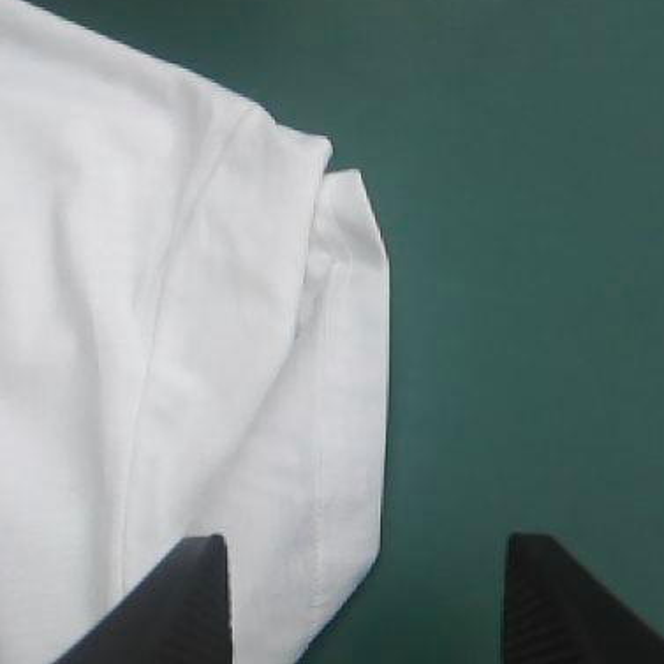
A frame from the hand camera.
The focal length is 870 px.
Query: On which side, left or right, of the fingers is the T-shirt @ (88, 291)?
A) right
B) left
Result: B) left
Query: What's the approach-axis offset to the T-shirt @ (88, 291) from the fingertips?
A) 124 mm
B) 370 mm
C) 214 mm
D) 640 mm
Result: C) 214 mm
